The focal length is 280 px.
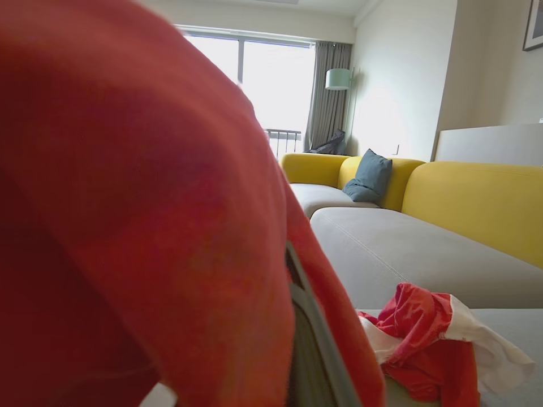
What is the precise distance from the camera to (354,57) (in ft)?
11.13

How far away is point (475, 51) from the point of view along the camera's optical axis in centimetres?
184.5

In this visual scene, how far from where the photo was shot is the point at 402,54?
93.18 inches

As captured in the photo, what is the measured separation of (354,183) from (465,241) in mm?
1067

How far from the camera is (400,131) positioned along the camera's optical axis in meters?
2.32

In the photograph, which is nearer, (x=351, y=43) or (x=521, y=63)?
(x=521, y=63)

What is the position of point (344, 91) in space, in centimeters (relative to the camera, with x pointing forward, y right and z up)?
(359.3, 93.6, 142.6)

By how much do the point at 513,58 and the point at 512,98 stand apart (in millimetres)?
245

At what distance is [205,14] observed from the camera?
3237 millimetres

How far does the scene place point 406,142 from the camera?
2.21 meters

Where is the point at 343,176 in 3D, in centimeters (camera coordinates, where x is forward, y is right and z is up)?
(264.4, 67.6, 25.4)

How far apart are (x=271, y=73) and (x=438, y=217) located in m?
2.98

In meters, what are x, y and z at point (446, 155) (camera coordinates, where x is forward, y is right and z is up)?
(1.741, 1.083, 0.298)

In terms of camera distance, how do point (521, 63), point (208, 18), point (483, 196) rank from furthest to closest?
point (208, 18) → point (521, 63) → point (483, 196)

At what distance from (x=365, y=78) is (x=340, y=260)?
257.0 centimetres

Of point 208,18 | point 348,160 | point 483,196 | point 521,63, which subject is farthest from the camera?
point 208,18

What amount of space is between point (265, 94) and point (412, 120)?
2.09m

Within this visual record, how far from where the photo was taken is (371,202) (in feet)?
6.04

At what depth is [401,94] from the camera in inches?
91.87

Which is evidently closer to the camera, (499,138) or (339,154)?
(499,138)

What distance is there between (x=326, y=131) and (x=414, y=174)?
220.1 cm

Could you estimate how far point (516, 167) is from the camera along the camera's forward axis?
1.05 metres
